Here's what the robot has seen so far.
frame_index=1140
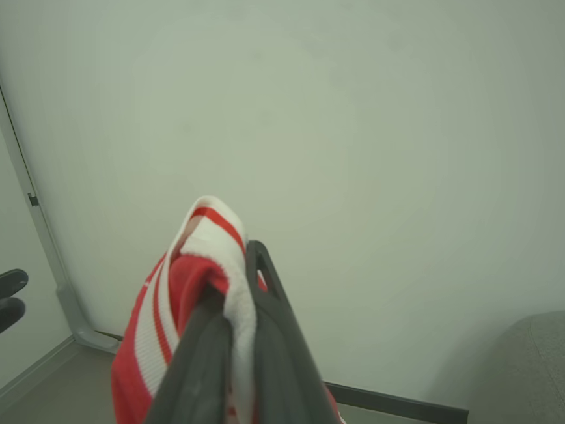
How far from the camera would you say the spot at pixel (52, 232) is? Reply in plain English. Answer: Seen from the camera, the spot at pixel (52, 232) lies at a depth of 32.0 inches.
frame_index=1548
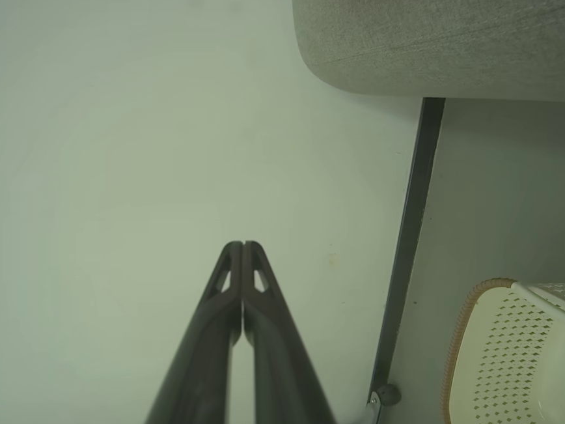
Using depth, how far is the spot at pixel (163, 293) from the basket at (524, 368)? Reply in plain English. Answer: The real-world distance between the spot at pixel (163, 293) and the basket at (524, 368) is approximately 25.7 inches.
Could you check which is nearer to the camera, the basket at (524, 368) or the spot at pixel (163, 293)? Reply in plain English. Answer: Depth-wise, of the basket at (524, 368) and the spot at pixel (163, 293), the nearer is the basket at (524, 368).
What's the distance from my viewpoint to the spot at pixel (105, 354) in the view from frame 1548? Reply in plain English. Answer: Relative to the camera, the spot at pixel (105, 354) in the view from frame 1548 sits at a depth of 26.5 inches.
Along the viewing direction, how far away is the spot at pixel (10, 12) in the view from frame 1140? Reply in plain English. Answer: The distance from the camera to the spot at pixel (10, 12) in the view from frame 1140 is 24.8 inches.
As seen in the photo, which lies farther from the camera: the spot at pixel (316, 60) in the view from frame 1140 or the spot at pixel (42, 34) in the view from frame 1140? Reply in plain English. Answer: Between the spot at pixel (42, 34) in the view from frame 1140 and the spot at pixel (316, 60) in the view from frame 1140, the one that lies farther from the camera is the spot at pixel (42, 34) in the view from frame 1140.
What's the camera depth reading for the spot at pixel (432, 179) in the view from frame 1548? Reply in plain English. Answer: The camera sees the spot at pixel (432, 179) in the view from frame 1548 at a depth of 27.7 inches.
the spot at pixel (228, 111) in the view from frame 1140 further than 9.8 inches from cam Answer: yes
